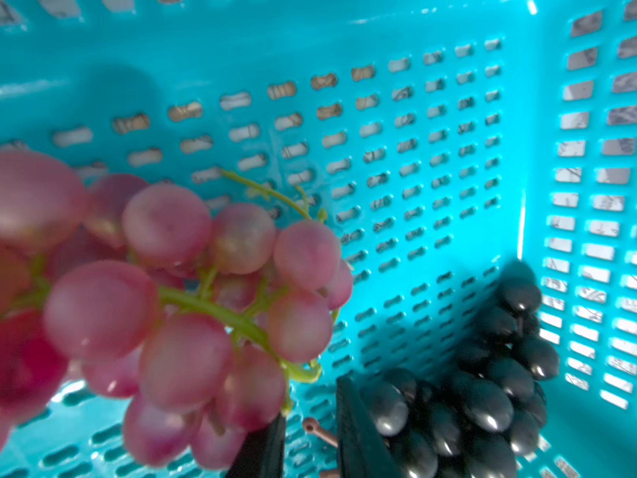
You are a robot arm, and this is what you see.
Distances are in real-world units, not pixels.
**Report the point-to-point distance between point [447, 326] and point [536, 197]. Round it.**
Approx. 0.07 m

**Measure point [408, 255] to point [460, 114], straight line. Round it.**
Approx. 0.06 m

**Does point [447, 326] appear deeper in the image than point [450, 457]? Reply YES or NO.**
YES

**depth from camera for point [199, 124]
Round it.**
Approx. 0.08 m

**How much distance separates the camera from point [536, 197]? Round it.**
Approx. 0.14 m

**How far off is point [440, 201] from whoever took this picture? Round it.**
Approx. 0.13 m

